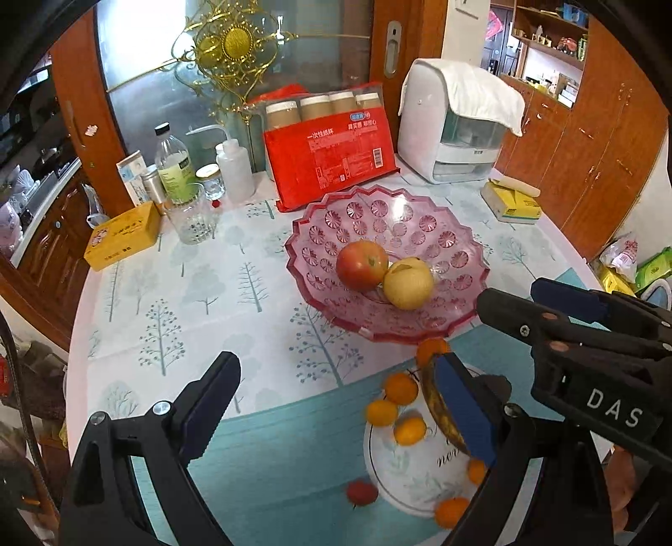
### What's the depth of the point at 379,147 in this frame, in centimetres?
48.0 cm

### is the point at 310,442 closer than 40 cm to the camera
Yes

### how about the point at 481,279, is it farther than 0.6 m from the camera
No

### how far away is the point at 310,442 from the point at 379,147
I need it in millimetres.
531 mm

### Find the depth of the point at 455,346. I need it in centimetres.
32.0 cm

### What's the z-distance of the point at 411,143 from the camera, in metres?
0.518 m

